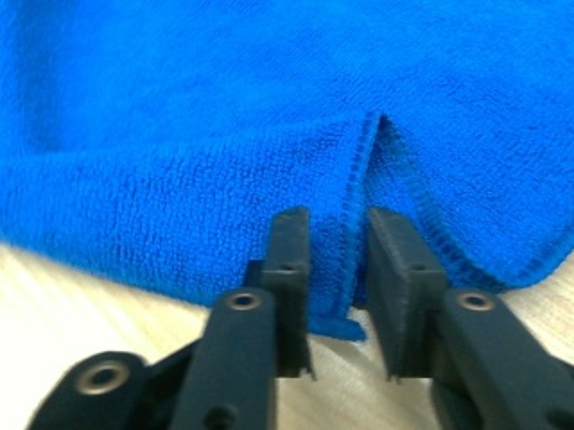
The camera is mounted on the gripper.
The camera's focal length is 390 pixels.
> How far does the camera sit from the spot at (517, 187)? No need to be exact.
approx. 98 millimetres
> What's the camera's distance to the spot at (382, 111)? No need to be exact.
approx. 118 millimetres
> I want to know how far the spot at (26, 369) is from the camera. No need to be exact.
approx. 120 millimetres
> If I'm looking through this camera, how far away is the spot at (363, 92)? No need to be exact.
approx. 129 millimetres
